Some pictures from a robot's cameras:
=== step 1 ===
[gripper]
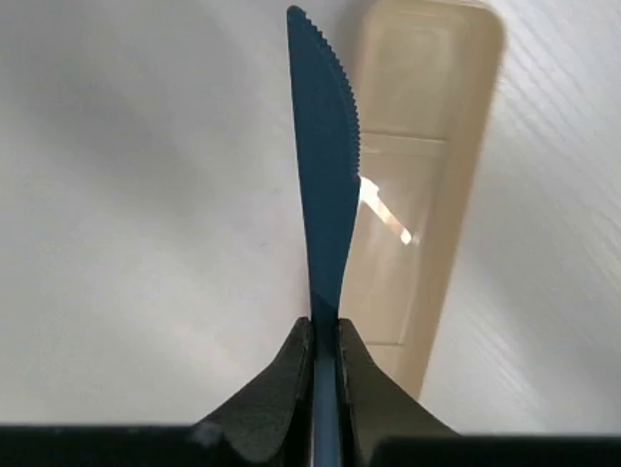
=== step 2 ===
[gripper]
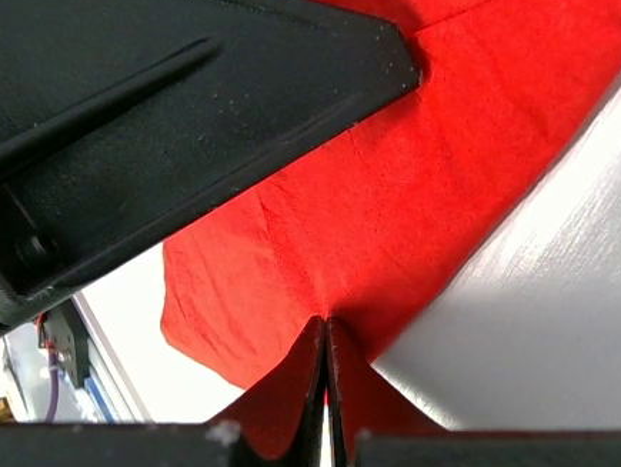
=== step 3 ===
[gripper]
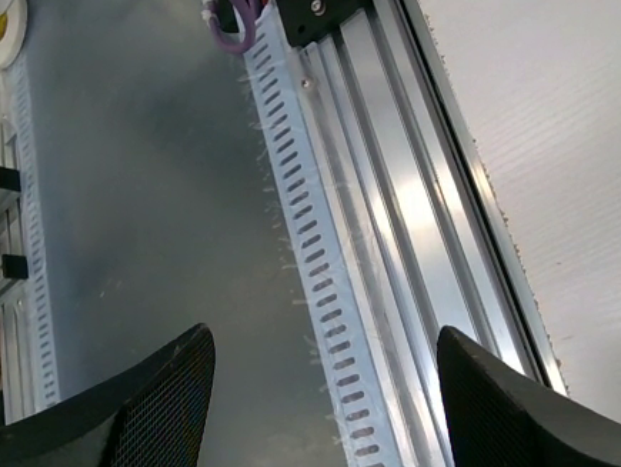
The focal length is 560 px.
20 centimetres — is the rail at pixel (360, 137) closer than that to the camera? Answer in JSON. {"value": false}
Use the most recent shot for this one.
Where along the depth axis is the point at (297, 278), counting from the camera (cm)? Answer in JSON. {"value_cm": 39.2}
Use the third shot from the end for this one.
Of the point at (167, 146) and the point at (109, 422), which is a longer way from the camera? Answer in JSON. {"value": "point at (109, 422)"}
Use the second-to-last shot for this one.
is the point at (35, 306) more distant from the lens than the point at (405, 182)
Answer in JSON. {"value": false}
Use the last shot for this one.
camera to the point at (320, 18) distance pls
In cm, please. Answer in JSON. {"value_cm": 40.2}
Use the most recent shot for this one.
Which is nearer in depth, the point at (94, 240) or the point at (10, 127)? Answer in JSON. {"value": "point at (94, 240)"}
